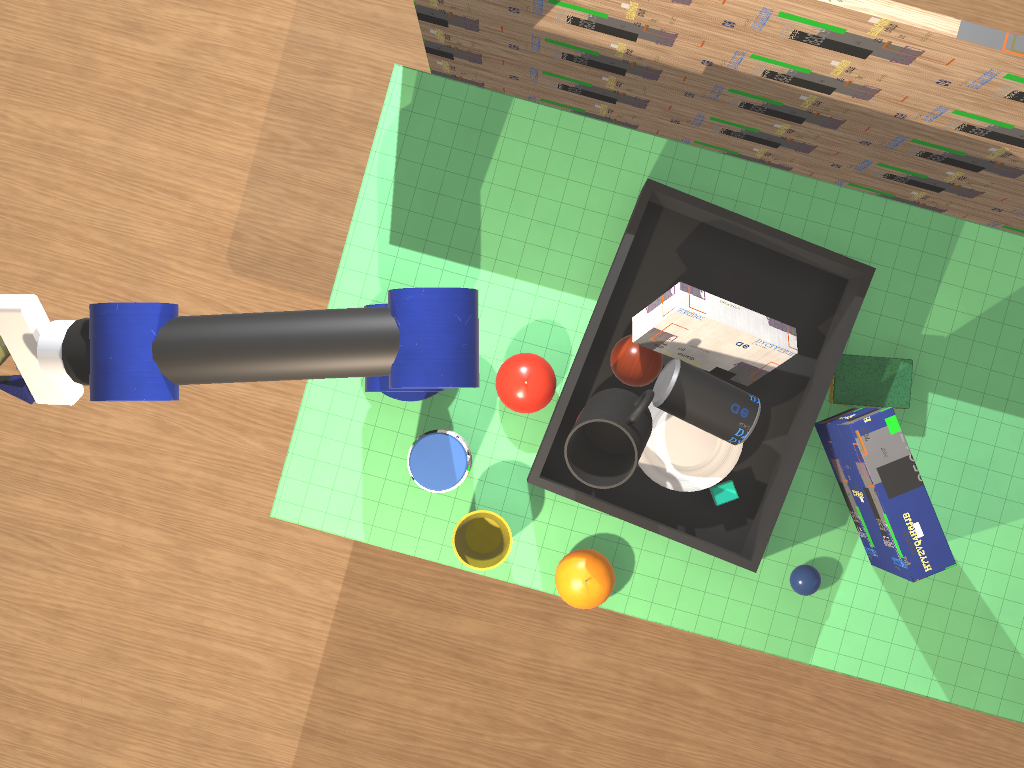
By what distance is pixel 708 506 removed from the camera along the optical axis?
255.9 cm

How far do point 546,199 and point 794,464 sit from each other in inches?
18.39

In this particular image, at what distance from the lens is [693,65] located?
2.605m

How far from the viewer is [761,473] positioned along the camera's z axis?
256.0 centimetres

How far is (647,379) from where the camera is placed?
2.510 metres

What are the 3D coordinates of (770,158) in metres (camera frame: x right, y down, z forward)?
(0.410, -0.358, 3.177)

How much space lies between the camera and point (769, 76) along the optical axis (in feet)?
8.339

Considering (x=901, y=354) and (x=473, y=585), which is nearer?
(x=901, y=354)

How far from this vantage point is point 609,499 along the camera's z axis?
2.559m

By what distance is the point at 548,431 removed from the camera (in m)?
2.444

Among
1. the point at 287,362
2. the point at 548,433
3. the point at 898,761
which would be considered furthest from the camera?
the point at 898,761

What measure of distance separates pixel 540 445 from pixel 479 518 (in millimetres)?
124

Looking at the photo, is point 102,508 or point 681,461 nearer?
point 681,461

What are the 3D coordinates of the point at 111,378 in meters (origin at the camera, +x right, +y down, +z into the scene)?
(-0.423, -0.006, 2.115)

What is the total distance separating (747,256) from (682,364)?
0.206m

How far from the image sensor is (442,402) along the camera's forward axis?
2565mm

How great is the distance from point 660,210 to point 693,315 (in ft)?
0.704
